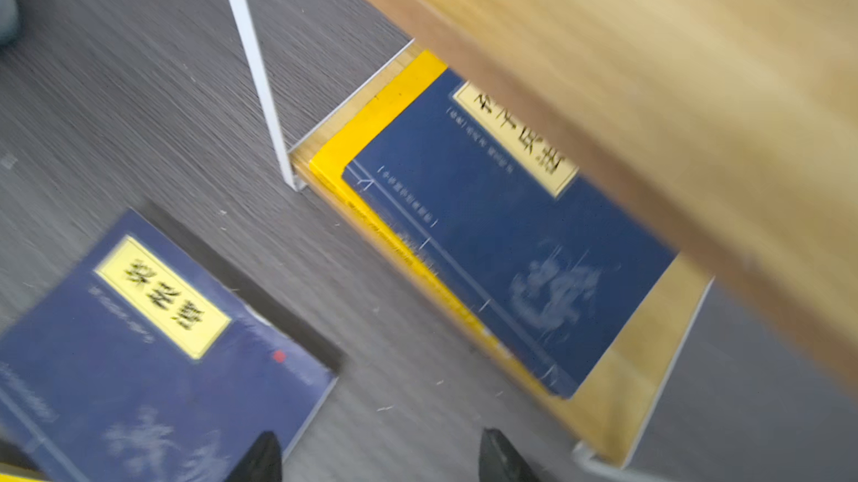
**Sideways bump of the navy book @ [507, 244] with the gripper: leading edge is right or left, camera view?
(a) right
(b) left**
(a)

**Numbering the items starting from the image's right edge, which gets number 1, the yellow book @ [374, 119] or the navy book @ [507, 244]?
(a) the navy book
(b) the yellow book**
(a)

